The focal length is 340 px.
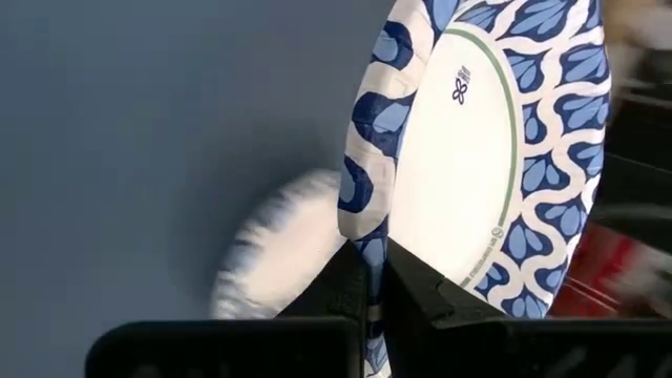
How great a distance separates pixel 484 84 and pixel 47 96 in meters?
0.202

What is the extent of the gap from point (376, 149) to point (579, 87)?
0.155 metres

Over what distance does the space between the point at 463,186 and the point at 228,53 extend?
0.506 feet

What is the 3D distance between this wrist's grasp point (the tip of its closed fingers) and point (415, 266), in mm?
30

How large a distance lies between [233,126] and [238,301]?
13.7cm

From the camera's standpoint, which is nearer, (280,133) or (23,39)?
(23,39)

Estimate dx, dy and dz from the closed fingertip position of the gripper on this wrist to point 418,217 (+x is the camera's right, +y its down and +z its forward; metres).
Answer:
(0.028, -0.007, 0.052)

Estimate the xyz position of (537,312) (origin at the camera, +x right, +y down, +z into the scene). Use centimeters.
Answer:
(10.6, 6.4, 18.1)

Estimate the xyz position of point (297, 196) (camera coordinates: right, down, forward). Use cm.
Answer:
(-3.5, 0.3, 28.5)

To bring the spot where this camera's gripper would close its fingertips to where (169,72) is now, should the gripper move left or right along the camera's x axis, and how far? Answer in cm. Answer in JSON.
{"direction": "left", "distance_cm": 10.2}

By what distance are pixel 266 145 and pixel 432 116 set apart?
143 millimetres

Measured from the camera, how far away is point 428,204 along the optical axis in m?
0.163

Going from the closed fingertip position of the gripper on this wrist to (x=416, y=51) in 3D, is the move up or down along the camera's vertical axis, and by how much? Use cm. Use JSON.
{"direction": "up", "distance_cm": 5.4}

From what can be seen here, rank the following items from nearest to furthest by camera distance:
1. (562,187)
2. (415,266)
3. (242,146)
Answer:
(415,266), (562,187), (242,146)

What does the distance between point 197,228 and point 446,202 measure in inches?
6.92

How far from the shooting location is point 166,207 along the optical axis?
0.220 meters

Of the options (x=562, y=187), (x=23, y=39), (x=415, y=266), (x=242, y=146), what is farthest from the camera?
(x=242, y=146)

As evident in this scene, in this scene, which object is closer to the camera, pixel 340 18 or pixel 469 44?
pixel 469 44

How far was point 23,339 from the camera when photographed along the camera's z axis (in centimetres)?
19.8

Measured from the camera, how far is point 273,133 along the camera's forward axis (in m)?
0.254

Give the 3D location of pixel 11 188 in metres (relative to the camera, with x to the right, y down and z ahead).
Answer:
(-0.155, -0.002, 0.159)

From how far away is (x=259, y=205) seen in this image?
281 mm

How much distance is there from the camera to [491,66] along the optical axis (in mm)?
163

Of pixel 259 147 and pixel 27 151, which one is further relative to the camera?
pixel 259 147

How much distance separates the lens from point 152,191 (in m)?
0.209

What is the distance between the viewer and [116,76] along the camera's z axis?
16.6 centimetres

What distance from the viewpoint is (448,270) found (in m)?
0.184
